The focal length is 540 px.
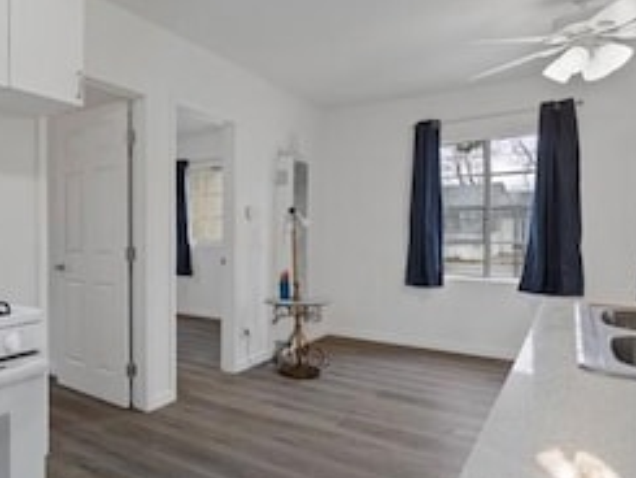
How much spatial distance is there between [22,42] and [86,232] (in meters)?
1.76

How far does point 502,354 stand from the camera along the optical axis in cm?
533

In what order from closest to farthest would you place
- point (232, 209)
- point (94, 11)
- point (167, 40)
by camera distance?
point (94, 11)
point (167, 40)
point (232, 209)

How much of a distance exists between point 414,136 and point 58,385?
3822 mm

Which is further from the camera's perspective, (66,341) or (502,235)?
(502,235)

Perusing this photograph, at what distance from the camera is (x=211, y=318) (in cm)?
651

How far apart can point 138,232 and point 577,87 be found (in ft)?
12.2

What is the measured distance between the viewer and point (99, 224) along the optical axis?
3241 mm

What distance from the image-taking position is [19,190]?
2263 millimetres

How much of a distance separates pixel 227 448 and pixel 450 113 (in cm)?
375

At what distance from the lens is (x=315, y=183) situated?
587 centimetres

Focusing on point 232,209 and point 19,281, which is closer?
point 19,281

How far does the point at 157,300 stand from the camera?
129 inches

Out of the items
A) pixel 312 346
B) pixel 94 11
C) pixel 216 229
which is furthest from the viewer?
pixel 216 229

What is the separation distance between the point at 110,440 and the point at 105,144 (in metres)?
1.77

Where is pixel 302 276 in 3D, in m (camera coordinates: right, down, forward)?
(-0.26, 0.36, 5.46)

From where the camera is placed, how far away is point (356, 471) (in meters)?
2.76

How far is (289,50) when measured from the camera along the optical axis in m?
3.96

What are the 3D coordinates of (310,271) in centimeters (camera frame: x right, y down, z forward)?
(-20, 33, 576)

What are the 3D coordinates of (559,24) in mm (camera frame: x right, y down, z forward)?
(1181, -1168, 3511)

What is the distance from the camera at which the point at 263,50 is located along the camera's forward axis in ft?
12.8

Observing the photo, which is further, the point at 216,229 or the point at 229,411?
the point at 216,229

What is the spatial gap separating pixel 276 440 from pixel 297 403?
637 mm
